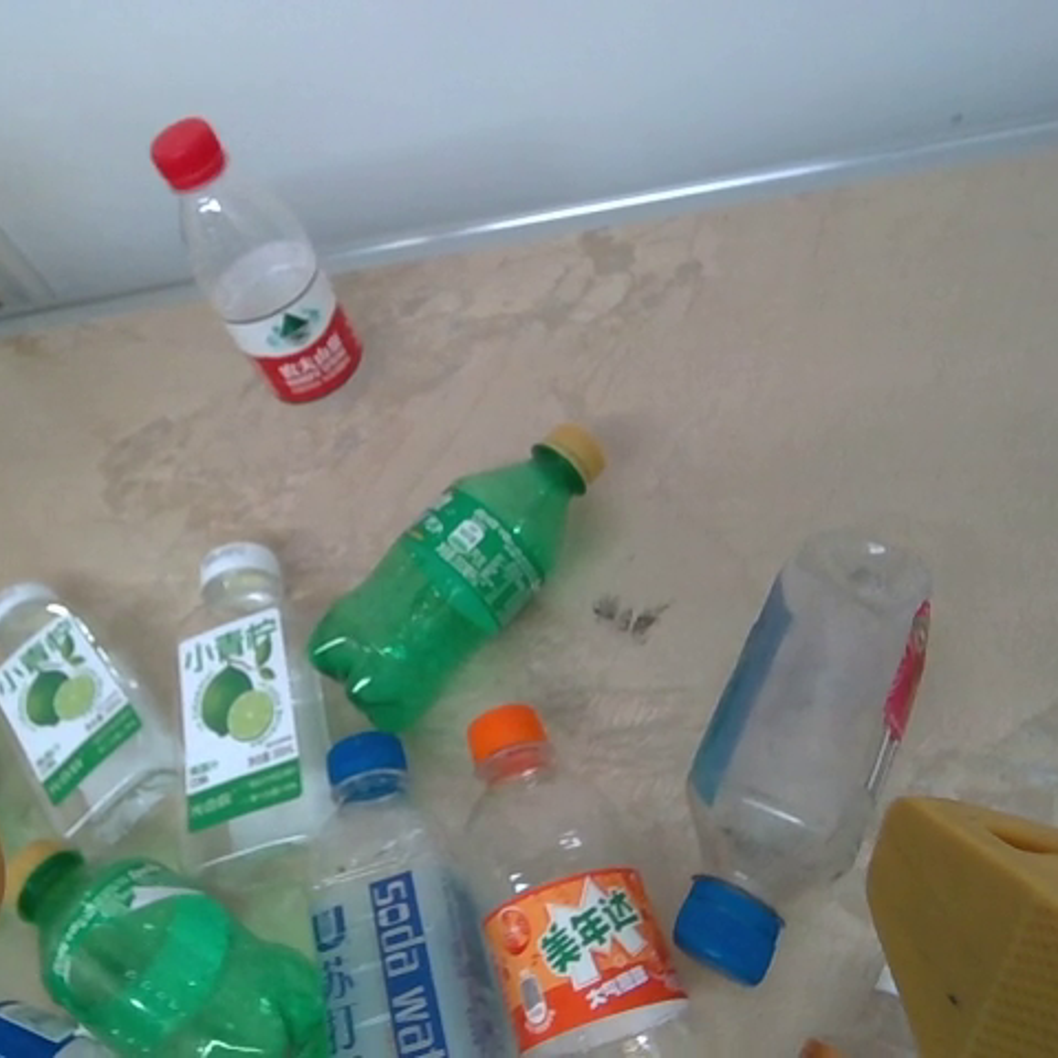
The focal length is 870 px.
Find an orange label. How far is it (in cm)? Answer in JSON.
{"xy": [576, 946], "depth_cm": 26.7}
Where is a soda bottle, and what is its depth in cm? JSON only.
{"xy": [801, 737], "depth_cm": 28.4}
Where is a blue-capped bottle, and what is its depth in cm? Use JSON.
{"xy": [400, 953], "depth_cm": 28.6}
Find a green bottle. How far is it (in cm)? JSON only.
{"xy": [463, 571], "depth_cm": 36.1}
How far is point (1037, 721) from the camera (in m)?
0.312
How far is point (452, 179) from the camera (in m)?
0.638
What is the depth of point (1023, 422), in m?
0.376
